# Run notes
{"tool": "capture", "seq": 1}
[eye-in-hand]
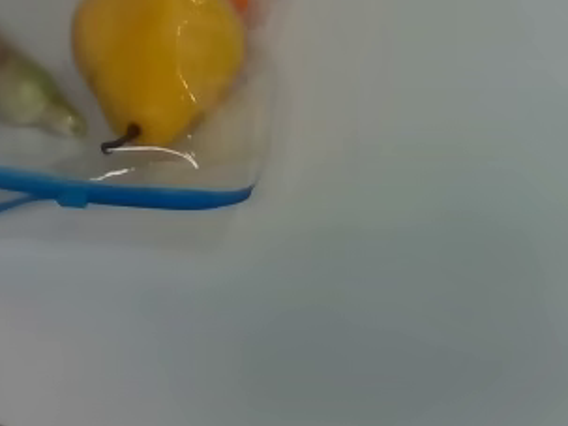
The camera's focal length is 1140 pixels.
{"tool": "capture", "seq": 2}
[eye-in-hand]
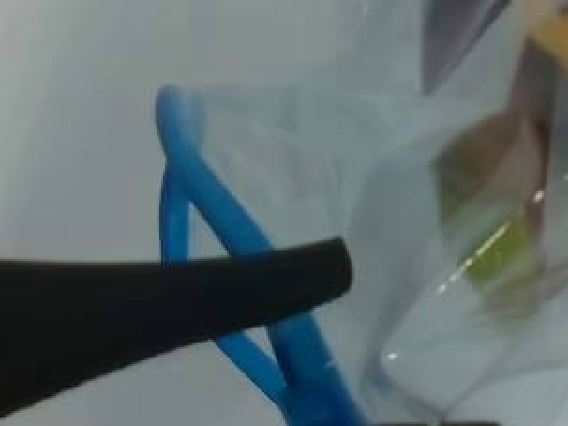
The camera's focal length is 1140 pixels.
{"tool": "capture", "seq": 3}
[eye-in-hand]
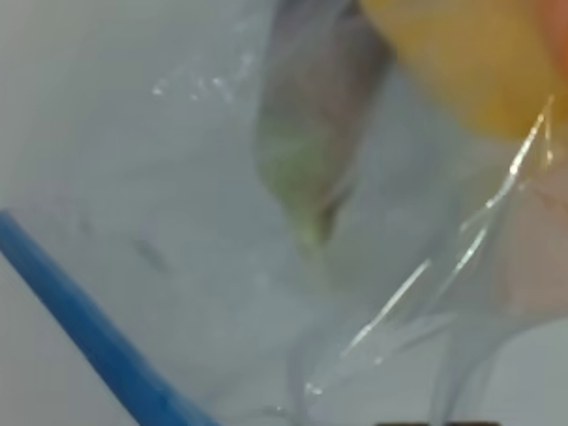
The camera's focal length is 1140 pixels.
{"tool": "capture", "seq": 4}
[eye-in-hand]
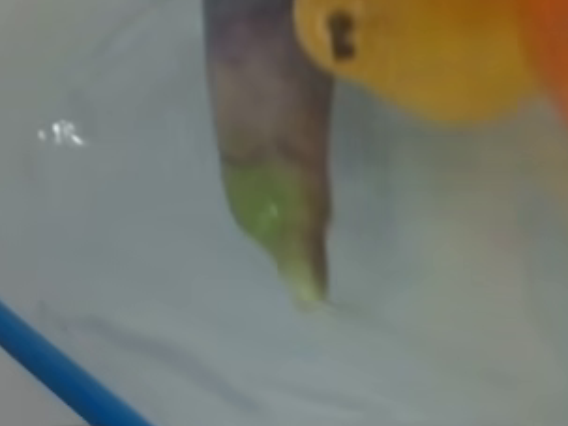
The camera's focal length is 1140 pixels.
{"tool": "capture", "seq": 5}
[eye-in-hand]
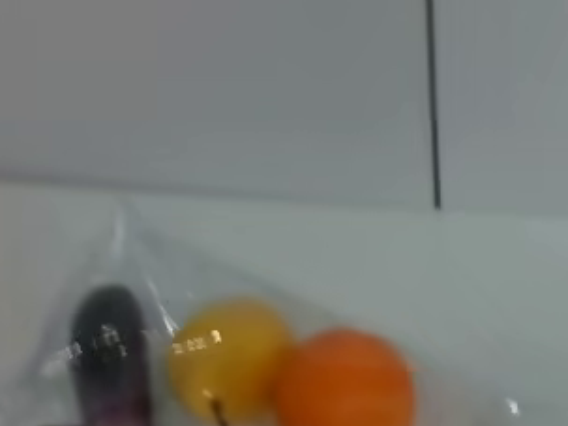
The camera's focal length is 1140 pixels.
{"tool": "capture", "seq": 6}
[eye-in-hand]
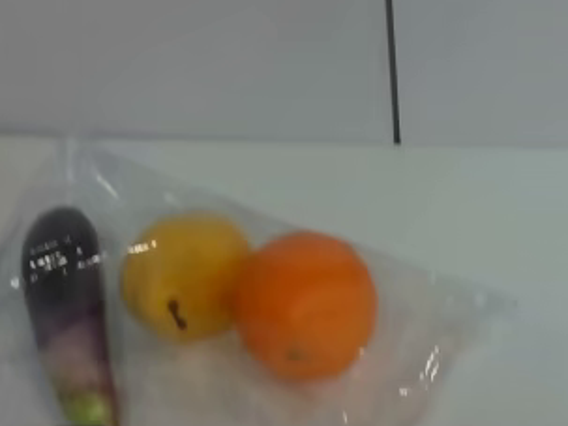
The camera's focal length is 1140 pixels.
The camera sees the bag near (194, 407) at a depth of 23.9 inches.
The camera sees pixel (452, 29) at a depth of 28.2 inches.
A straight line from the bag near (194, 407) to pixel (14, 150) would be 11.9 inches long.
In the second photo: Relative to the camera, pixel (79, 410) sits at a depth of 19.9 inches.
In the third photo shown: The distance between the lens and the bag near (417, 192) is 14.1 inches.
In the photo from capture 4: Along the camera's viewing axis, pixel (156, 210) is 16.9 inches out.
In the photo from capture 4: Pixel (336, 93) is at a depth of 14.4 inches.
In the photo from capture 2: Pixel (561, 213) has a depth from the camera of 12.2 inches.
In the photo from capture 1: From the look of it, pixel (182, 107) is 19.4 inches from the camera.
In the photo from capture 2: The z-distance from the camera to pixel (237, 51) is 18.5 inches.
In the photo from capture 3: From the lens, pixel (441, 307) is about 13.6 inches away.
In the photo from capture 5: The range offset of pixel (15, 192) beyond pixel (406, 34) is 6.5 inches.
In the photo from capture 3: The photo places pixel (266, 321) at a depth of 15.9 inches.
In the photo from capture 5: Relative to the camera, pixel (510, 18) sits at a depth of 26.3 inches.
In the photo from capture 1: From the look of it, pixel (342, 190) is 19.7 inches from the camera.
